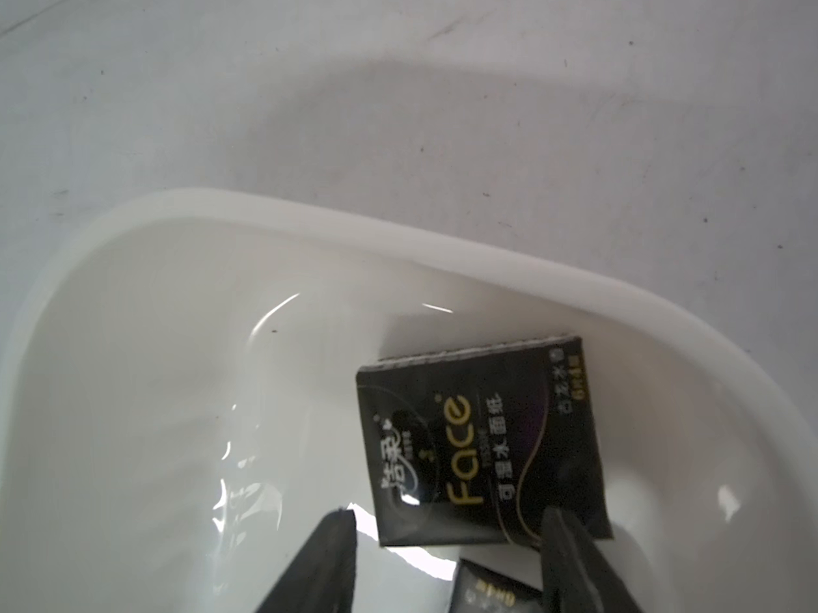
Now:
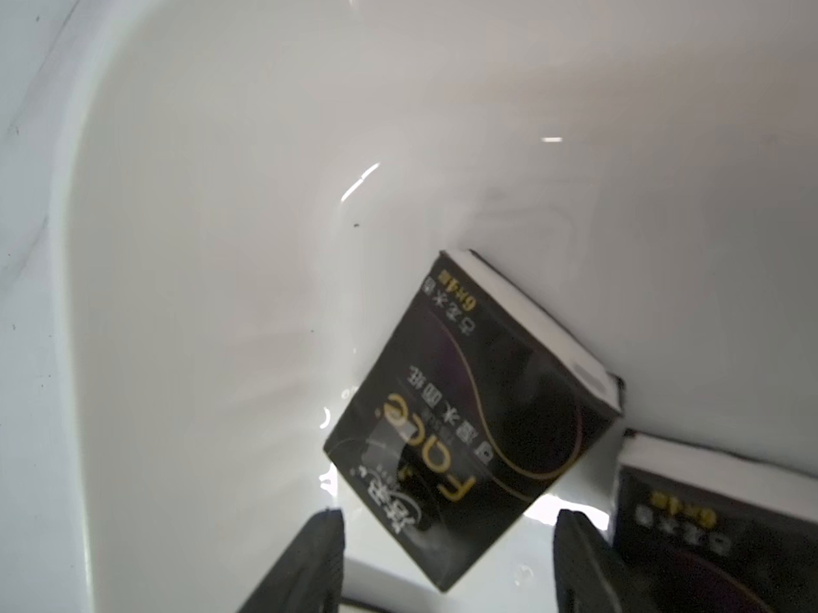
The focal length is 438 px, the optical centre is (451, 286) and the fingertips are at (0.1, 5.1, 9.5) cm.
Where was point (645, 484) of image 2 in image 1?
[475, 573]
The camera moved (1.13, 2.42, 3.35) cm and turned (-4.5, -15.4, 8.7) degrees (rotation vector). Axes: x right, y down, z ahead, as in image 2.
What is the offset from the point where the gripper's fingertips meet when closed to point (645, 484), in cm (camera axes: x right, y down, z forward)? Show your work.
Same point in image 1: (475, 573)
Lens distortion: small, but non-square pixels can throw off triangulation
Depth ≈ 8.2 cm
Right of the camera ≈ 3.6 cm
Down from the camera ≈ 3.4 cm
From the fingertips = (right, down, depth) − fingertips = (3.6, 3.4, 8.2) − (0.1, 5.1, 9.5) = (3.5, -1.7, -1.3) cm
Between the fingers? no
